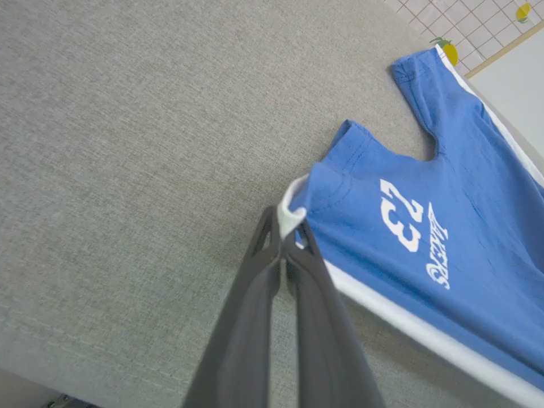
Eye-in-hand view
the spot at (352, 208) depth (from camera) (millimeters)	136
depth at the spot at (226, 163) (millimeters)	164
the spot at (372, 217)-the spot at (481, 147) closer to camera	spot at (372, 217)
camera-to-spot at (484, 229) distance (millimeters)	242
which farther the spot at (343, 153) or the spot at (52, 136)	spot at (343, 153)
